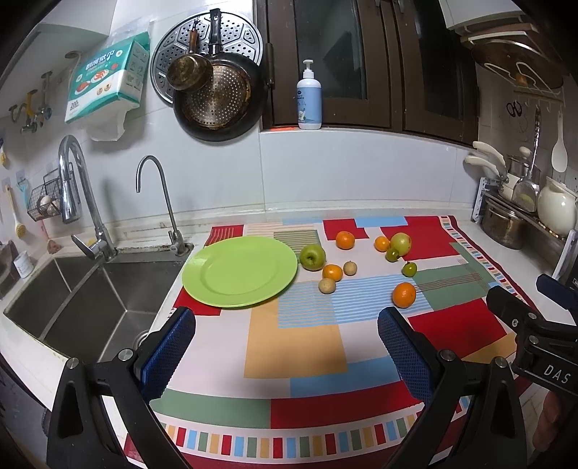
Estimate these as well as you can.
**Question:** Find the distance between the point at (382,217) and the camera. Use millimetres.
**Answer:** Roughly 575 millimetres from the viewpoint.

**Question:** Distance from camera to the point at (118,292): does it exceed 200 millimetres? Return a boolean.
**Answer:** True

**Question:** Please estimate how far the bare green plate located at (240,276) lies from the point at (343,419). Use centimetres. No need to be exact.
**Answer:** Close to 30 centimetres.

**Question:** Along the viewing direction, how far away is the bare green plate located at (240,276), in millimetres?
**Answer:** The depth is 405 millimetres.

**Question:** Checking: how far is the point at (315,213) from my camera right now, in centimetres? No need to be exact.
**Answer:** About 57 centimetres from the camera.

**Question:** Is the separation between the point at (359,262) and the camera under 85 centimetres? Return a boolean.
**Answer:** True

